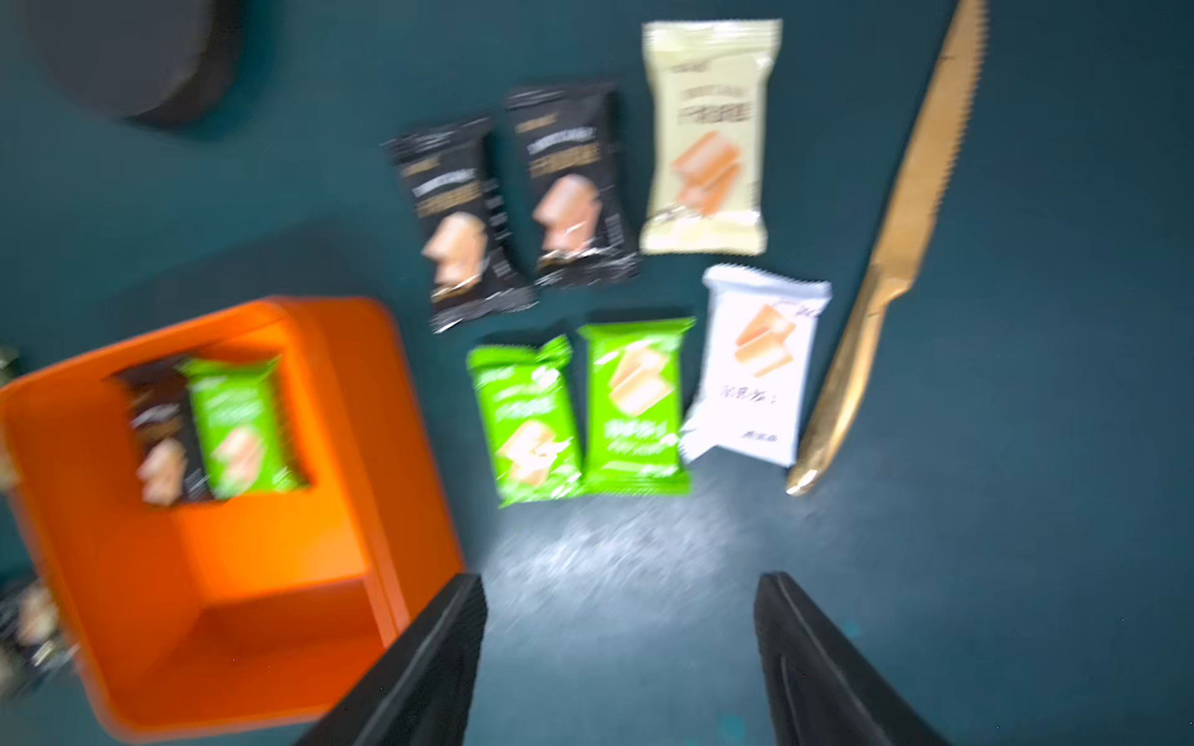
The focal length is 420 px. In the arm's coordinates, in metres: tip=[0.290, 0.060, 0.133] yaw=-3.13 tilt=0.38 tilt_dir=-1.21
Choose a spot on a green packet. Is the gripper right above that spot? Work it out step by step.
Green packet: pixel (632, 464)
Going straight down, the gripper lands at: (645, 450)
Offset right in the image ≈ -0.007 m
Offset up in the image ≈ -0.008 m
Image right, in the arm's axes = (cos(yaw), sin(yaw)) = (cos(-3.13), sin(-3.13)) = (-1.000, -0.012)
Image up, in the arm's axes = (-sin(yaw), cos(yaw)) = (0.012, -1.000)
Move = offset right × image right + offset up × image up = -0.007 × (-1.000, -0.012) + (-0.008) × (0.012, -1.000) = (0.007, 0.008) m
Goal = tip + move = (0.290, 0.060) + (0.007, 0.008) = (0.297, 0.068) m
Length of the move = √(0.007² + 0.008²) = 0.011 m
Lined up (within 0.02 m)? 0.011 < 0.02, so yes
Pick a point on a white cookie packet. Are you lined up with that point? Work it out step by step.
White cookie packet: pixel (765, 309)
Going straight down, the gripper lands at: (645, 450)
Offset right in the image ≈ 0.054 m
Offset up in the image ≈ 0.065 m
Image right, in the arm's axes = (cos(yaw), sin(yaw)) = (cos(-3.13), sin(-3.13)) = (-1.000, -0.012)
Image up, in the arm's axes = (-sin(yaw), cos(yaw)) = (0.012, -1.000)
Move = offset right × image right + offset up × image up = 0.054 × (-1.000, -0.012) + 0.065 × (0.012, -1.000) = (-0.053, -0.066) m
Goal = tip + move = (0.290, 0.060) + (-0.053, -0.066) = (0.237, -0.006) m
Length of the move = √((-0.053)² + (-0.066)²) = 0.085 m
Lined up (within 0.02 m)? 0.085 ≥ 0.02, so no
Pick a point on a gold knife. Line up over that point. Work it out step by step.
Gold knife: pixel (910, 221)
Going straight down, the gripper lands at: (645, 450)
Offset right in the image ≈ 0.117 m
Offset up in the image ≈ 0.103 m
Image right, in the arm's axes = (cos(yaw), sin(yaw)) = (cos(-3.13), sin(-3.13)) = (-1.000, -0.012)
Image up, in the arm's axes = (-sin(yaw), cos(yaw)) = (0.012, -1.000)
Move = offset right × image right + offset up × image up = 0.117 × (-1.000, -0.012) + 0.103 × (0.012, -1.000) = (-0.116, -0.104) m
Goal = tip + move = (0.290, 0.060) + (-0.116, -0.104) = (0.174, -0.044) m
Length of the move = √((-0.116)² + (-0.104)²) = 0.156 m
Lined up to begin with (within 0.02 m)? 0.156 ≥ 0.02, so no
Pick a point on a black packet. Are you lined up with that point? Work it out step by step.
Black packet: pixel (561, 115)
Going straight down, the gripper lands at: (645, 450)
Offset right in the image ≈ -0.040 m
Offset up in the image ≈ 0.146 m
Image right, in the arm's axes = (cos(yaw), sin(yaw)) = (cos(-3.13), sin(-3.13)) = (-1.000, -0.012)
Image up, in the arm's axes = (-sin(yaw), cos(yaw)) = (0.012, -1.000)
Move = offset right × image right + offset up × image up = -0.040 × (-1.000, -0.012) + 0.146 × (0.012, -1.000) = (0.042, -0.146) m
Goal = tip + move = (0.290, 0.060) + (0.042, -0.146) = (0.332, -0.086) m
Length of the move = √(0.042² + (-0.146)²) = 0.152 m
Lined up (within 0.02 m)? 0.152 ≥ 0.02, so no
